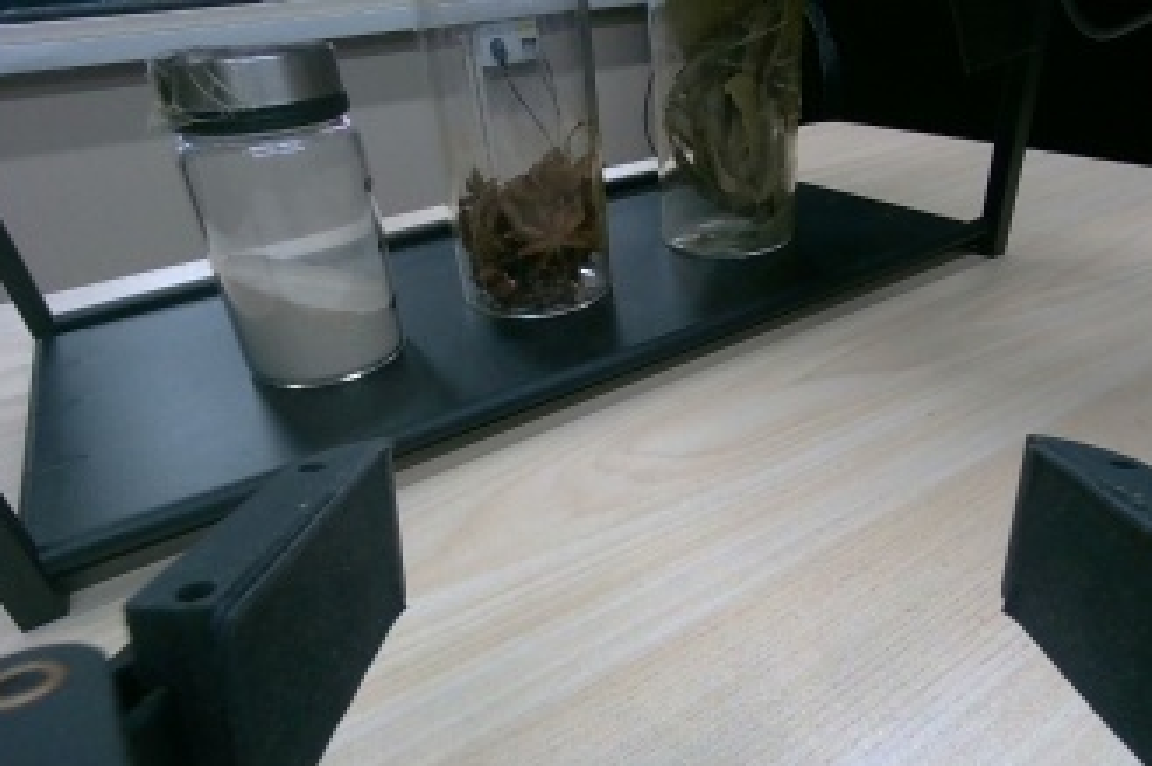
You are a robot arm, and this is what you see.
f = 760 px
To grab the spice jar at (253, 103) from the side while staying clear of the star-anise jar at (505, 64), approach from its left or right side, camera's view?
left
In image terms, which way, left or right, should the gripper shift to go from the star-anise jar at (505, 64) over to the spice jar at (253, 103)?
left
